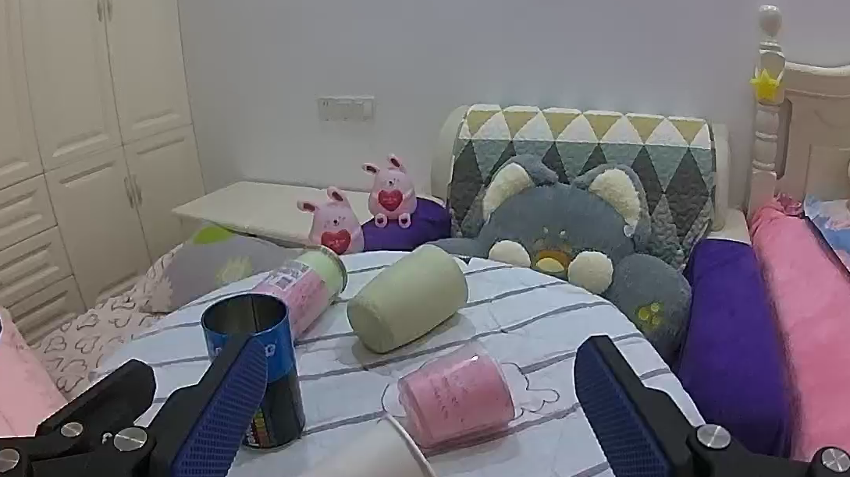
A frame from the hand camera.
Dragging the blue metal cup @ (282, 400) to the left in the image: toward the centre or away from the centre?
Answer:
Away from the centre
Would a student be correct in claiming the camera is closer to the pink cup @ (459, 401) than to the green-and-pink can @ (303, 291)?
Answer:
Yes
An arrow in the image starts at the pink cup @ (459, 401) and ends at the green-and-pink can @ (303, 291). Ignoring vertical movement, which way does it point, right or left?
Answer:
Left
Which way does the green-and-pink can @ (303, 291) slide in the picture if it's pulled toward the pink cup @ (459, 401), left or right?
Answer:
Right
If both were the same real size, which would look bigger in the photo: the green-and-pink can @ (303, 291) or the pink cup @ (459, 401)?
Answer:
The pink cup
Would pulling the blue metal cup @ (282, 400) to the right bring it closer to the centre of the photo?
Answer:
Yes
